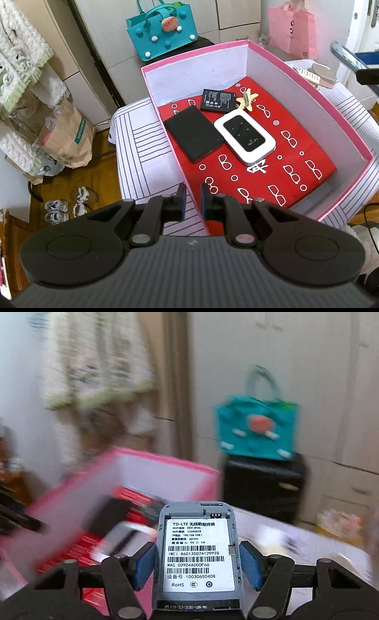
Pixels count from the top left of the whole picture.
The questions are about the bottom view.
| larger camera distance the point at (184, 322) or the pink box at pixel (150, 467) | The point at (184, 322) |
| distance from camera to the point at (268, 415) | 785 millimetres |
| farther object (the point at (215, 440) | the point at (264, 337)) | The point at (215, 440) |
| farther one between the point at (161, 565) and the point at (354, 416) | The point at (354, 416) |
| the point at (114, 426) depth value | 1471 millimetres |
